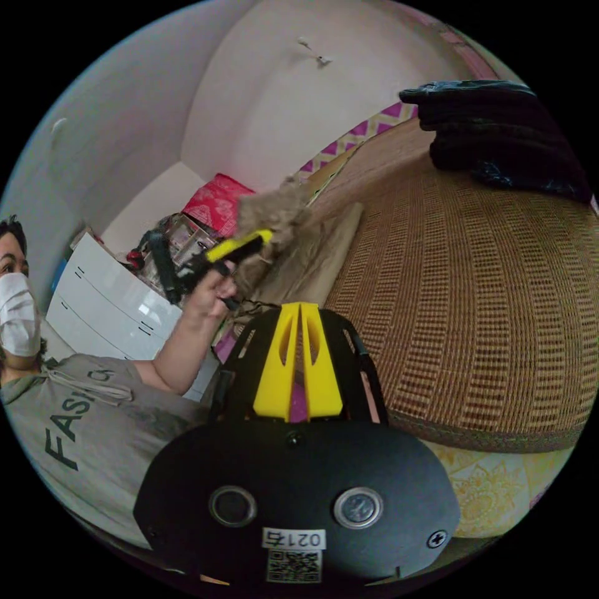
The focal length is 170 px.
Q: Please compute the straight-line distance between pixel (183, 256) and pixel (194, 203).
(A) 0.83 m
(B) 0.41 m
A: A
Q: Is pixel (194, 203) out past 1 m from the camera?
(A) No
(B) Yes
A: B
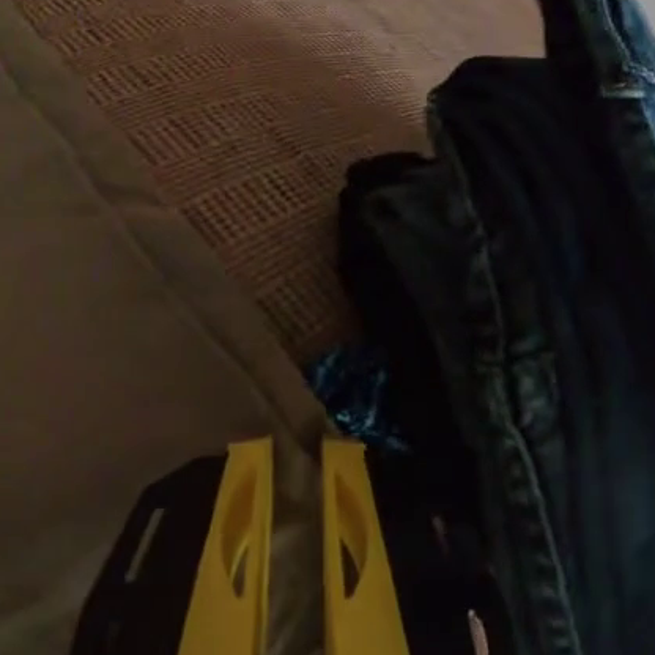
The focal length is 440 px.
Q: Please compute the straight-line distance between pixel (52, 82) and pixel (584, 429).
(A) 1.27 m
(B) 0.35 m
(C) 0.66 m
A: B
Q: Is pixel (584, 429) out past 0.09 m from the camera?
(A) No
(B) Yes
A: B
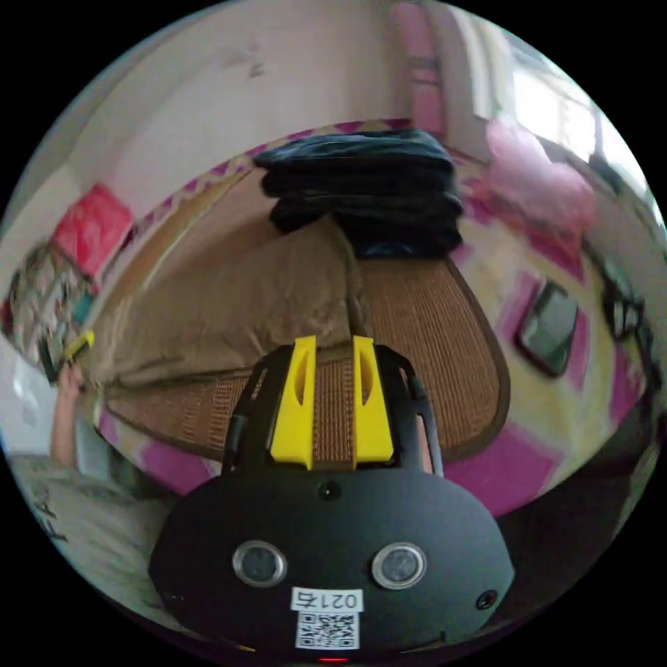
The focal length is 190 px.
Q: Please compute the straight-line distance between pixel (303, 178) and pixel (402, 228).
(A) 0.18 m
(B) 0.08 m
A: A
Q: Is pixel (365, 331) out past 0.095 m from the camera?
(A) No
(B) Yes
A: B
